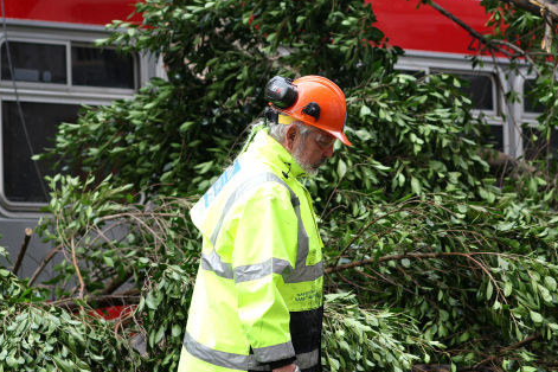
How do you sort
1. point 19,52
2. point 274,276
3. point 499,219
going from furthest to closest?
point 19,52
point 499,219
point 274,276

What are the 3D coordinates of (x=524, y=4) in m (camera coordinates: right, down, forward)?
(1.31, -0.97, 13.79)

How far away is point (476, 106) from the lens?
20.6m

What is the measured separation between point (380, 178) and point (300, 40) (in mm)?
1415

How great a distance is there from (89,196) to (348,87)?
2094mm

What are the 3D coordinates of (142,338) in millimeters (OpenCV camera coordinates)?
(-648, 724, 12248)

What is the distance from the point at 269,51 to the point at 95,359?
3847 millimetres

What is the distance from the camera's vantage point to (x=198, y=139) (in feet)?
49.6

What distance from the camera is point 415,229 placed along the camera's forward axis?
1307 cm

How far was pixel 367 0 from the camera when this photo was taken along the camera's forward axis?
19.3 meters

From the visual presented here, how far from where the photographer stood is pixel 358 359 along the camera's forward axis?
11445 millimetres

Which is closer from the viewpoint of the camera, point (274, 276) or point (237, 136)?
point (274, 276)

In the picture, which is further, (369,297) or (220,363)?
(369,297)

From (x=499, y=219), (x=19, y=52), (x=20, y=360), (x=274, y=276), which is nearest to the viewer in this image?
(x=274, y=276)

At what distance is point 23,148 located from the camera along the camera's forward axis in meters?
16.7

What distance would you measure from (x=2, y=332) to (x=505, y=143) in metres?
9.47

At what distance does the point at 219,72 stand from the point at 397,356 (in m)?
3.81

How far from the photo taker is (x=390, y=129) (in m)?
14.5

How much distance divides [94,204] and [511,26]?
12.6ft

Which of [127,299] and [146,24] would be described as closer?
[127,299]

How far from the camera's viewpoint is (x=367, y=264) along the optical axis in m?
12.8

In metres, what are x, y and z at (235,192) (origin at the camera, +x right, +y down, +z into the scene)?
(-0.16, 0.02, 9.62)

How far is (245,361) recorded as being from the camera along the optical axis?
933 centimetres
